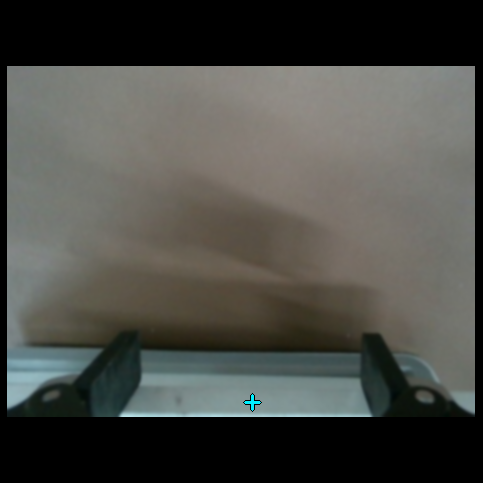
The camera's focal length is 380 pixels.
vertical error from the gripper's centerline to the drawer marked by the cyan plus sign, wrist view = Down: 3.2 centimetres.
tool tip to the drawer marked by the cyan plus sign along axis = 1.5 centimetres.
